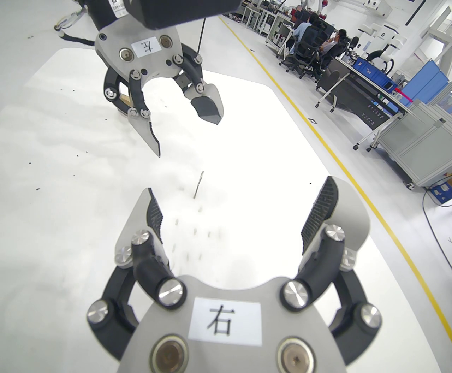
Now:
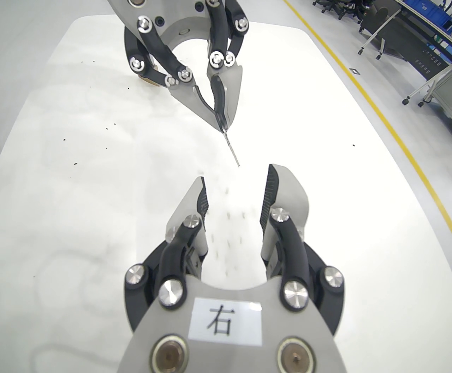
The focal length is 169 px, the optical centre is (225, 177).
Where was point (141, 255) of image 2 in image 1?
[96, 289]
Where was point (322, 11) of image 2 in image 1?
[286, 71]
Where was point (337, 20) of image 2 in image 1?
[298, 79]
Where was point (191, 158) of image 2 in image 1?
[160, 190]
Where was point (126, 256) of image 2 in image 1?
[79, 291]
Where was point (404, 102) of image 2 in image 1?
[354, 148]
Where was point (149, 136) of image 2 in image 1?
[119, 166]
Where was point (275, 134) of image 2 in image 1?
[240, 171]
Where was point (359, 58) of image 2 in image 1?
[316, 110]
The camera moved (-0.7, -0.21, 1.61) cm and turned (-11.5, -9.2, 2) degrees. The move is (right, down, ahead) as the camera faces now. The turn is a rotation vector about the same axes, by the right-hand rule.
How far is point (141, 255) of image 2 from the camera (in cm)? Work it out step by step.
Match in image 1: (96, 289)
Lens distortion: too large to triangulate
Depth ~ 16.5 cm
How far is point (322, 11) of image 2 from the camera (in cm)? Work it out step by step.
Match in image 1: (286, 71)
Lens distortion: too large to triangulate
Depth ~ 301.5 cm
